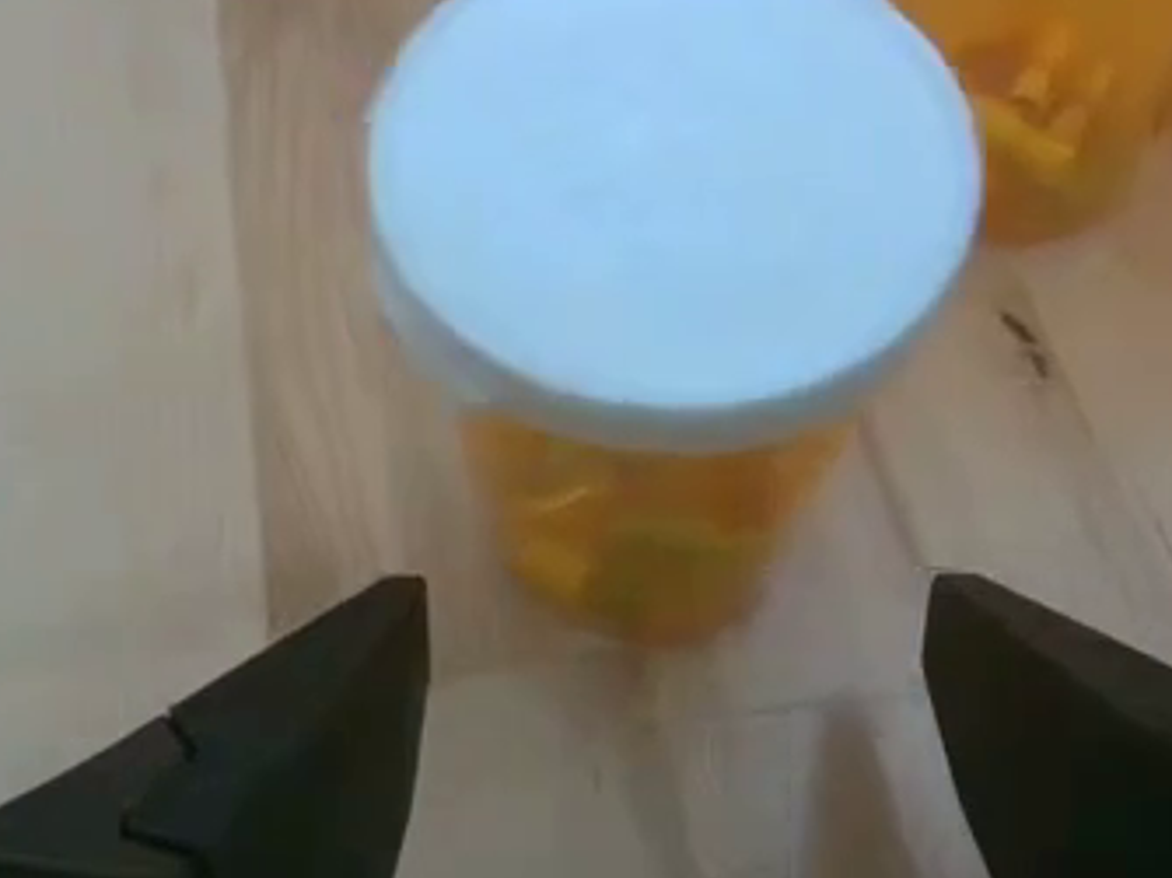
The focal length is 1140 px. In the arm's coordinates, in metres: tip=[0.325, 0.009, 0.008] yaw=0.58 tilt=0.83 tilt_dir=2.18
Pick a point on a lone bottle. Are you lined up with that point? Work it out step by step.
Lone bottle: pixel (669, 173)
Where the gripper would land, going straight down: (678, 613)
Error right in the image ≈ -0.003 m
Error up in the image ≈ 0.020 m
Image right, in the arm's axes = (cos(yaw), sin(yaw)) = (cos(0.58), sin(0.58)) = (0.836, 0.548)
Image up, in the arm's axes = (-sin(yaw), cos(yaw)) = (-0.548, 0.836)
Move = error right × image right + error up × image up = -0.003 × (0.836, 0.548) + 0.020 × (-0.548, 0.836) = (-0.013, 0.015) m
New position = tip + move = (0.325, 0.009) + (-0.013, 0.015) = (0.312, 0.024) m
Length of the move = √((-0.013)² + 0.015²) = 0.01985 m
Lined up (within 0.02 m)? 0.01985 < 0.02, so yes
